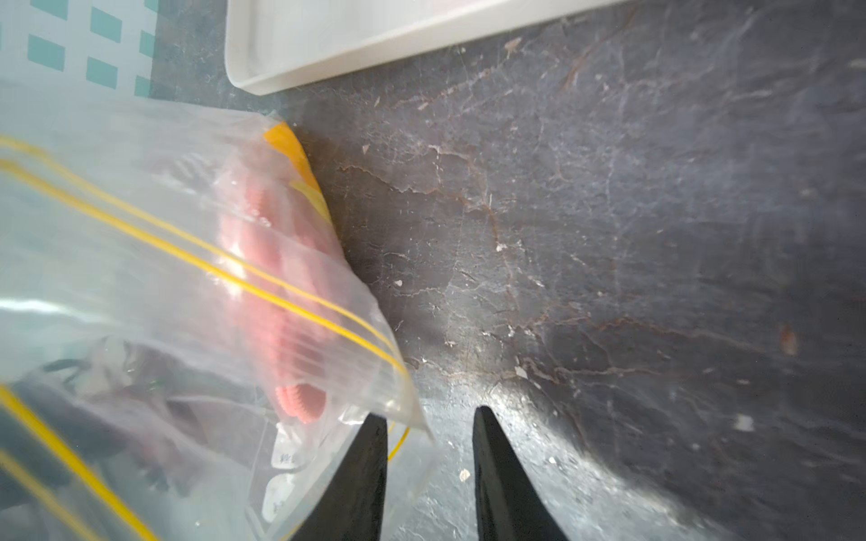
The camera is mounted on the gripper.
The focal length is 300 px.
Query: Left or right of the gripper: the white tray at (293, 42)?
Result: Left
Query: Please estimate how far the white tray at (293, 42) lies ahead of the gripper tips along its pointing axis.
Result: About 19.3 cm
